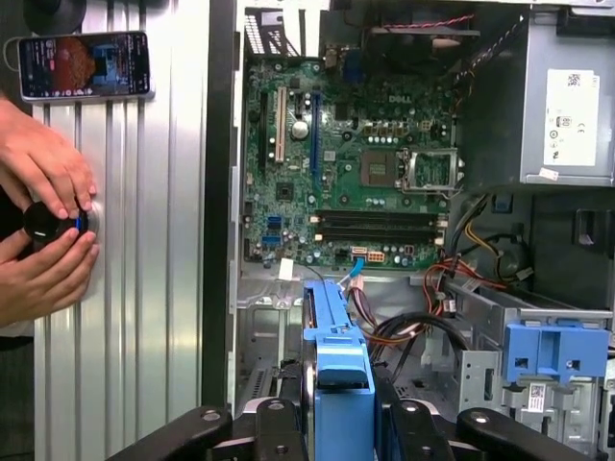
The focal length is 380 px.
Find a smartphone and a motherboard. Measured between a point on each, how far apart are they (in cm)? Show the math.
Smartphone: pixel (86, 67), depth ≈ 45.6 cm
Motherboard: pixel (351, 173), depth ≈ 45.3 cm
Difference in the image plane ≈ 34.5 cm
Depth difference = 45.6 − 45.3 = 0.3 cm
Total distance = √(difference in the image plane² + depth difference²) = √(34.5² + 0.3²) = 34.5 cm
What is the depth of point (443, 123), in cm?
44.8
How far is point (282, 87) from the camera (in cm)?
44.4
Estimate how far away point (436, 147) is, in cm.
44.9
